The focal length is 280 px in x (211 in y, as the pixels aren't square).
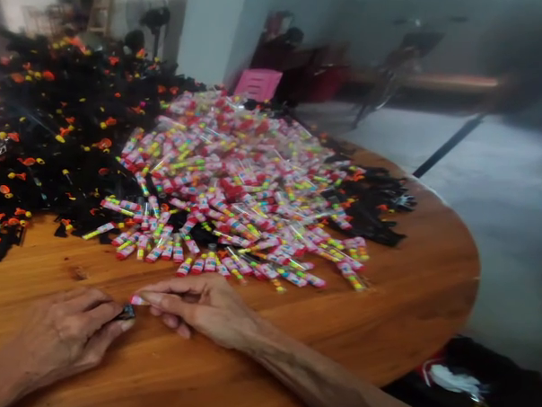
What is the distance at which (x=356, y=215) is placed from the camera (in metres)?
0.579

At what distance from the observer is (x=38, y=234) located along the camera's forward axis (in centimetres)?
32.9

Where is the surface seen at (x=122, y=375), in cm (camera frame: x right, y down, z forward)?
(-11.8, 21.2, 20.8)

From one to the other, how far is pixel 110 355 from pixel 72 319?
0.319ft

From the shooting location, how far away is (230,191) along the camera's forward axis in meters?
0.441

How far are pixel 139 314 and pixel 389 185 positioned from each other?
0.621m

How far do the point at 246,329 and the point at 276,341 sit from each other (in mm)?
27

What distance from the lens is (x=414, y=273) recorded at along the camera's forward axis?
49.6cm

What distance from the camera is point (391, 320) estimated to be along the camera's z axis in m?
0.396

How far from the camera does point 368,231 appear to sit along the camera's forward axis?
0.557 m

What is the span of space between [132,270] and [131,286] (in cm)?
3.3

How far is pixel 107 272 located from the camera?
311mm

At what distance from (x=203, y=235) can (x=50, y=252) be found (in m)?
0.225

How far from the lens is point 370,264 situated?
0.489 meters

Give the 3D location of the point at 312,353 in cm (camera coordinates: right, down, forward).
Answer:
(3.8, 16.3, 25.3)

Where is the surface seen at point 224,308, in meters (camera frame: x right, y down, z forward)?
(-0.031, 0.118, 0.242)

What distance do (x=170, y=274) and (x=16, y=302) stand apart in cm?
19.8

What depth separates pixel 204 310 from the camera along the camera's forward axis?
23.4 cm
